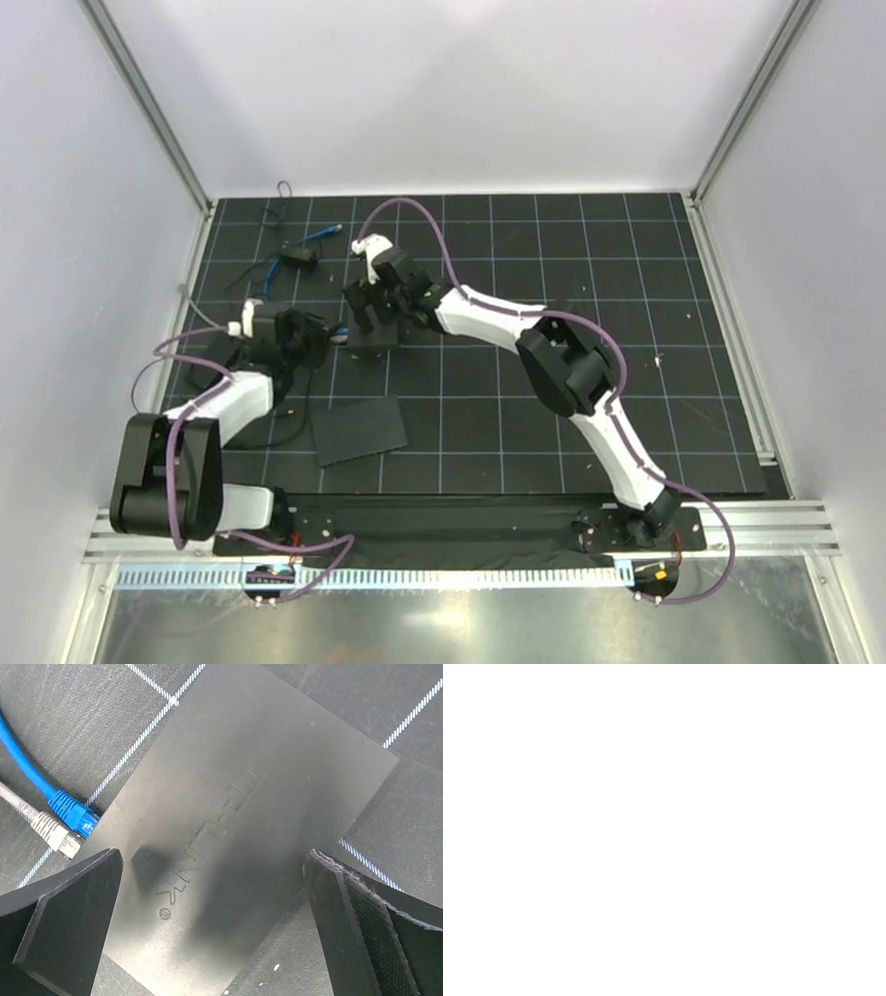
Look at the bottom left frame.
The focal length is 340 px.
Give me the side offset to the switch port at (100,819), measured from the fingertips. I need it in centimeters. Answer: 5.6 centimeters to the left.
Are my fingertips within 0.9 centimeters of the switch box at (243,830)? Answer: No.
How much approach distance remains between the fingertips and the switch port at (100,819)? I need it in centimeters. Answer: Looks like 2.4 centimeters.
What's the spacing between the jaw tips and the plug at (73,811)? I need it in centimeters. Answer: Something like 8.2 centimeters.
